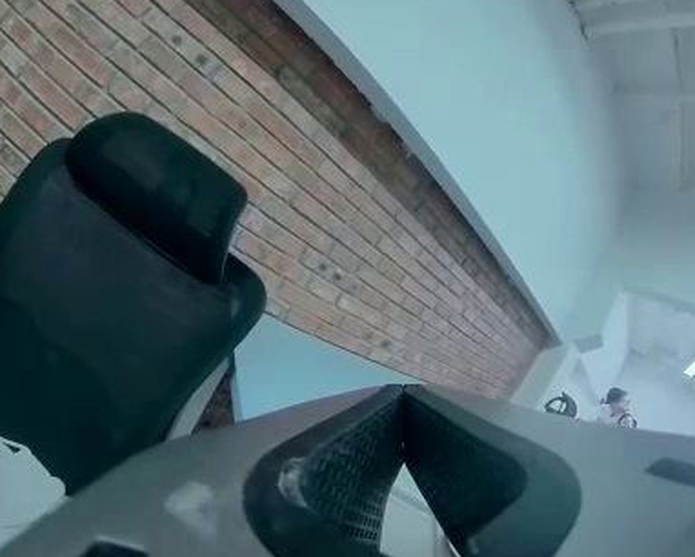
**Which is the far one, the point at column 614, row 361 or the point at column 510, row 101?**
The point at column 614, row 361 is deeper.

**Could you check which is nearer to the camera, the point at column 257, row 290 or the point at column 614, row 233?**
Should be the point at column 257, row 290.

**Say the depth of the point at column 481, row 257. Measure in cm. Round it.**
117 centimeters or so.

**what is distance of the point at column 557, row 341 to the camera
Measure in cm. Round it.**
172 centimeters from the camera.

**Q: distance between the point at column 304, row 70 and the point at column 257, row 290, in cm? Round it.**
I get 61 centimeters.

